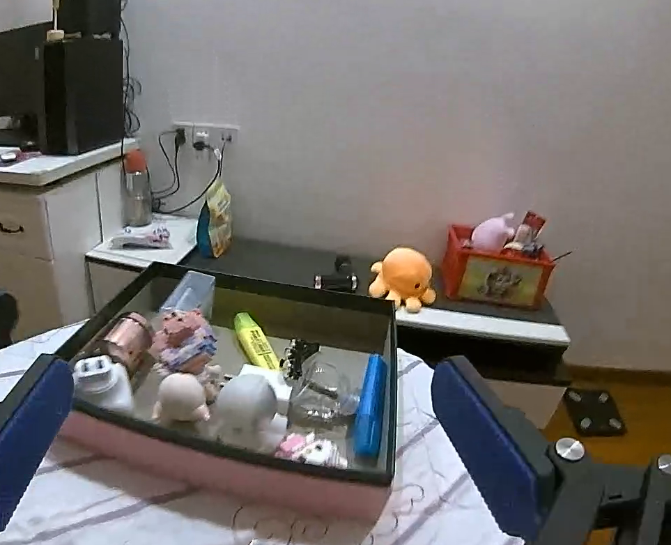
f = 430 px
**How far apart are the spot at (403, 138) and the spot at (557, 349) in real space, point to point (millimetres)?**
About 792mm apart.

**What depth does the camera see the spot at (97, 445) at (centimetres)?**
27.4cm.

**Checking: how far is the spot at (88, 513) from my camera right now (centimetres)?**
Maybe 22.9cm.

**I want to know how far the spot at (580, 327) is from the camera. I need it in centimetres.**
Close to 150.4cm.

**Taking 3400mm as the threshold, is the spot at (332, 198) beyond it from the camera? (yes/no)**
No

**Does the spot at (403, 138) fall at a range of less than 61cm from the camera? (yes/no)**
No

